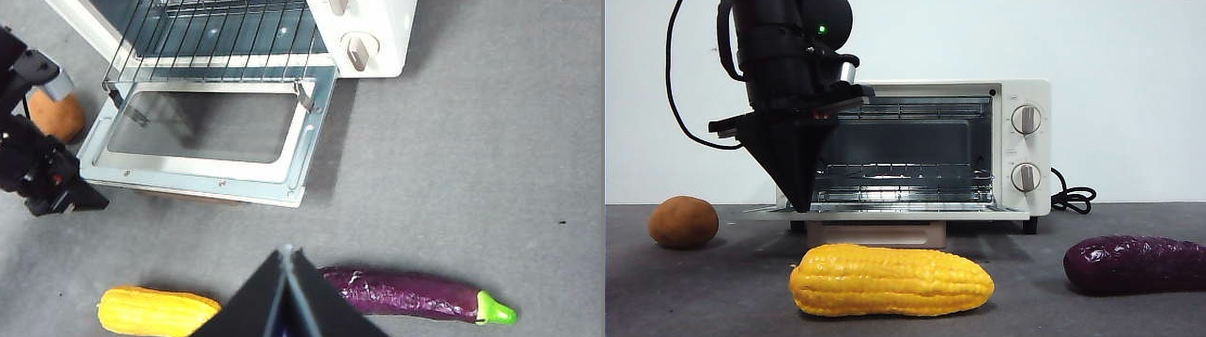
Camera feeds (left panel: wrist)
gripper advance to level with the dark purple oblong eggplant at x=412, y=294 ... 20.6 centimeters
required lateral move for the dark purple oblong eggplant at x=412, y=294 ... Right
